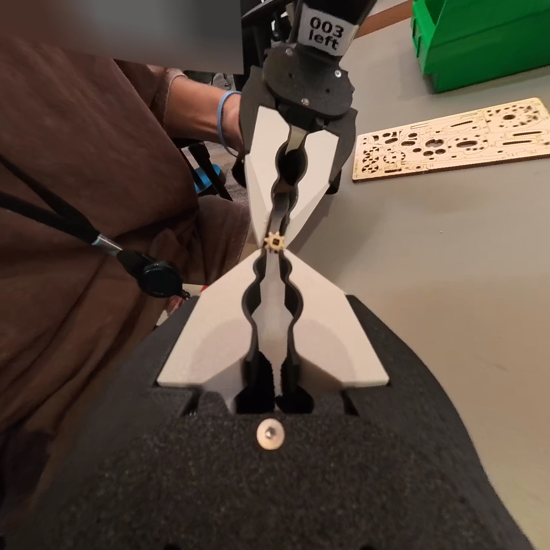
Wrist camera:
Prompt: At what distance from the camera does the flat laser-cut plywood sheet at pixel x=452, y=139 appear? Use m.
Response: 0.234

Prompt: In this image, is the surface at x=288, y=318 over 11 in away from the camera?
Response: no

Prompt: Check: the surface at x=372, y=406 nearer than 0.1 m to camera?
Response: yes

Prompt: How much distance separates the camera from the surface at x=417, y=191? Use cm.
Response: 21.7

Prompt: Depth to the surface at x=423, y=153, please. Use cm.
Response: 23.7

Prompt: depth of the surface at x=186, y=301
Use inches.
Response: 3.6

